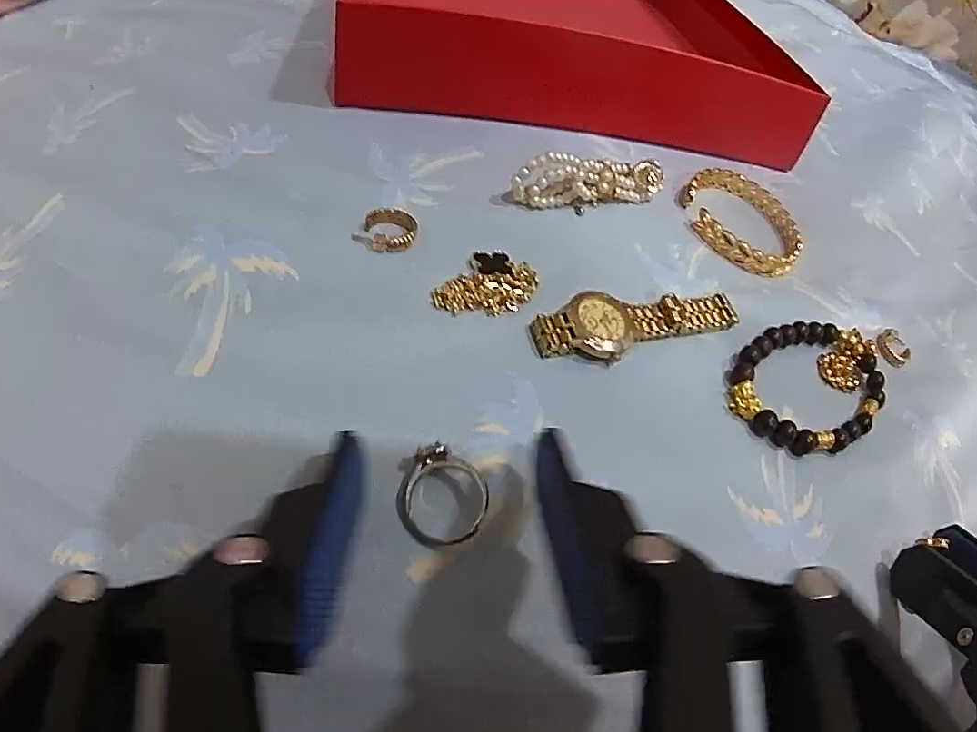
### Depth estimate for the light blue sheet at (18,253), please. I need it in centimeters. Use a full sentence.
The light blue sheet at (18,253) has a depth from the camera of 15.3 centimeters.

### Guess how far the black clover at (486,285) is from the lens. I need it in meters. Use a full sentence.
The z-distance from the camera to the black clover at (486,285) is 0.170 meters.

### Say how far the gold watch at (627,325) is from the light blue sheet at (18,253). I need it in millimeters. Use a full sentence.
The straight-line distance between the gold watch at (627,325) and the light blue sheet at (18,253) is 205 millimeters.

